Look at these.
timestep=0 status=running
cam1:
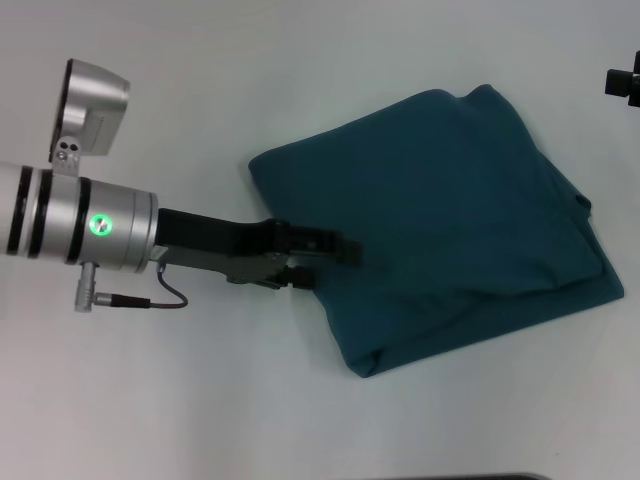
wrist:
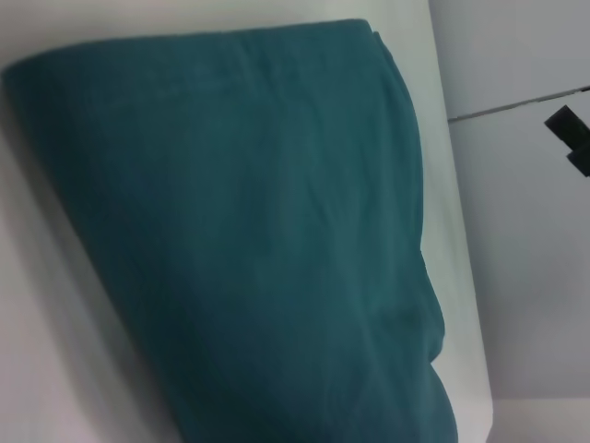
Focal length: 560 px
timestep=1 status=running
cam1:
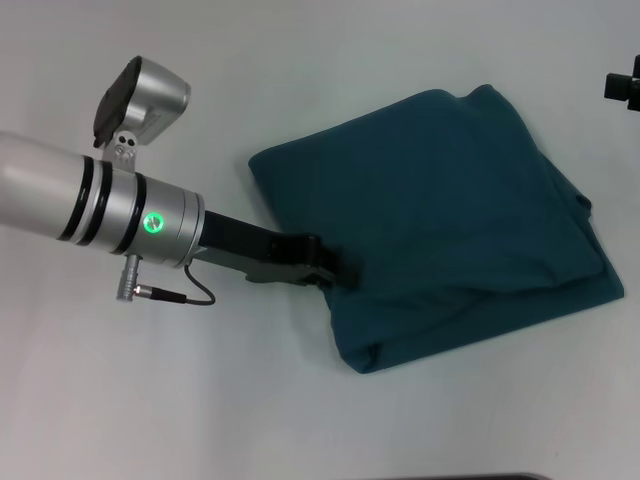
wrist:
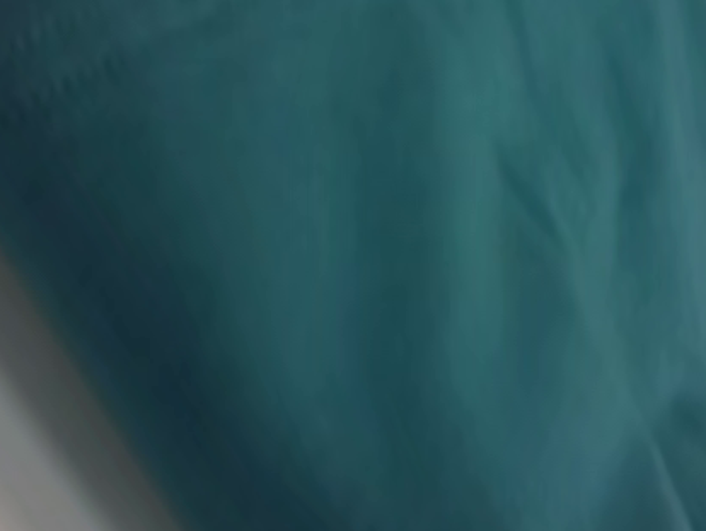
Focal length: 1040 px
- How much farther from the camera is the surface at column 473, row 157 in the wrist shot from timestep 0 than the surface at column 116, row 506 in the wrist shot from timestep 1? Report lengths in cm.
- 59.9 cm
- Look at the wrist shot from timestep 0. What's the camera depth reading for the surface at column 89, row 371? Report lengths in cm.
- 16.8 cm
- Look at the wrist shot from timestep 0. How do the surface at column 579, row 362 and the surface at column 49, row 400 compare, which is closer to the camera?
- The surface at column 49, row 400
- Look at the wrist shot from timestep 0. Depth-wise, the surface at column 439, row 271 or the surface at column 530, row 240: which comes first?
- The surface at column 439, row 271
